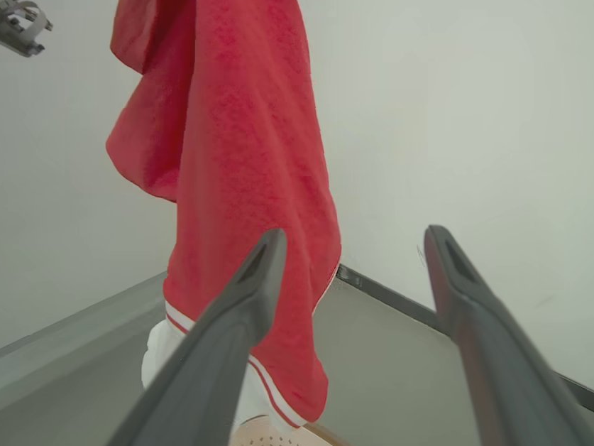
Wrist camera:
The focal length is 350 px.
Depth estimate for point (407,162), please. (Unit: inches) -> ~30 inches
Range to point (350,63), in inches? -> ~28 inches
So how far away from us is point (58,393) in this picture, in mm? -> ~675 millimetres
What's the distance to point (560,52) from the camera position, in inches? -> ~20 inches
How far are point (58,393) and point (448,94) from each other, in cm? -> ~93 centimetres
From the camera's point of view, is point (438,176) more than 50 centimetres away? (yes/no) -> Yes
